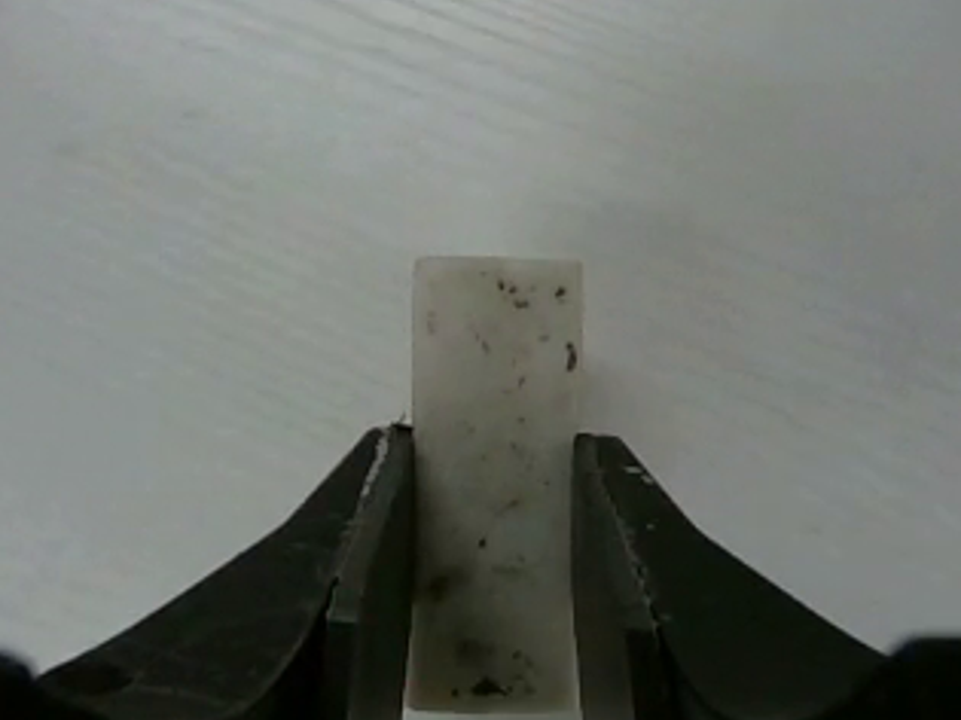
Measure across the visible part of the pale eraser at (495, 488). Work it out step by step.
Physical size ≈ 5.3 cm
Edges: (493, 709), (498, 261)
Size in pixels = √((498 - 493)² + (709 - 261)²) = 448 px
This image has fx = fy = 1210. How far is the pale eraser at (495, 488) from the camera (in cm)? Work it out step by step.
Distance = focal length · physical size / size in pixels = 1210 · 5.3 / 448 = 14.3 cm
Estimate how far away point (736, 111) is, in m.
0.179
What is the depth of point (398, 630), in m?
0.131
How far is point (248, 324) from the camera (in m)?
0.179
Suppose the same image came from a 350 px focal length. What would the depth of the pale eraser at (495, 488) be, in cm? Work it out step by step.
Distance = focal length · physical size / size in pixels = 350 · 5.3 / 448 = 4.1 cm
